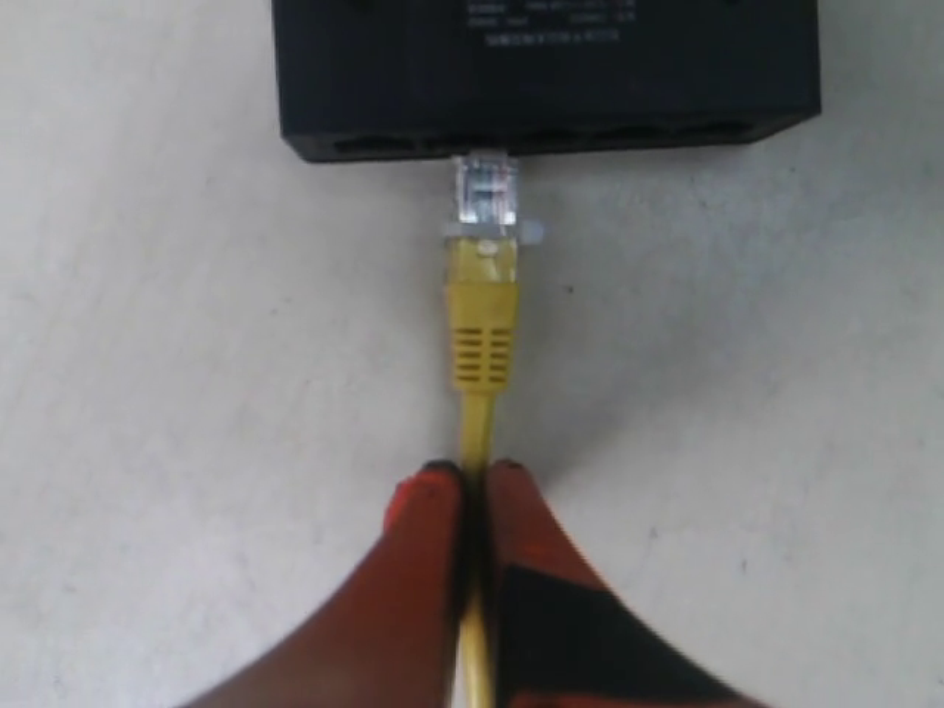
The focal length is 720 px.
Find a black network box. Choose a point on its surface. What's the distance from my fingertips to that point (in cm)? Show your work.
Where the fingertips would meet: at (479, 514), depth: about 12.0 cm
Black network box: at (385, 80), depth: about 10.7 cm
Ahead = object depth - fingertip depth = 10.7 - 12.0 = -1.3 cm
Right of the fingertips: about -1.4 cm
Down from the fingertips: about -6.7 cm
Distance = sqrt(ahead^2 + right^2 + down^2) = sqrt((-1.3)^2 + (-1.4)^2 + (-6.7)^2) = 7.0 cm
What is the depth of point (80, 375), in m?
0.128
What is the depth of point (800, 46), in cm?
10.8
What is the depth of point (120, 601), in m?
0.130
